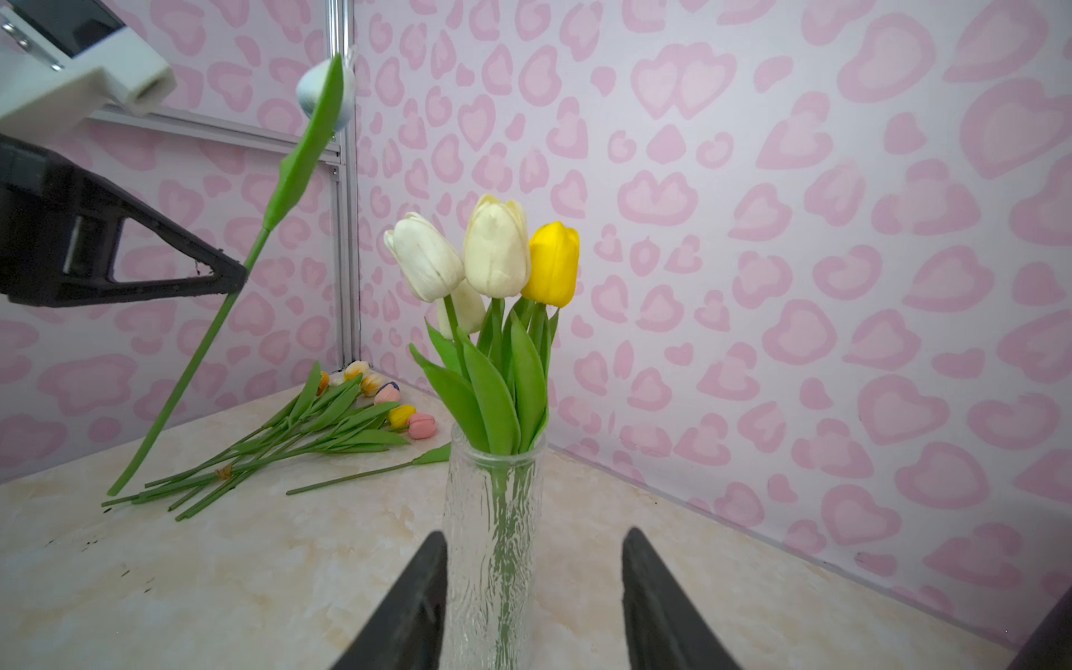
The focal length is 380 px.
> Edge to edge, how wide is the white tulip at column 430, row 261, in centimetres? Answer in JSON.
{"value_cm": 3}
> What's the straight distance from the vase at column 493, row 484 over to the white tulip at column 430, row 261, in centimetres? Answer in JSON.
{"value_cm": 13}
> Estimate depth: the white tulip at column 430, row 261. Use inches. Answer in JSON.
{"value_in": 8}
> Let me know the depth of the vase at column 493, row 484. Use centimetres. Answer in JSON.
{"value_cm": 23}
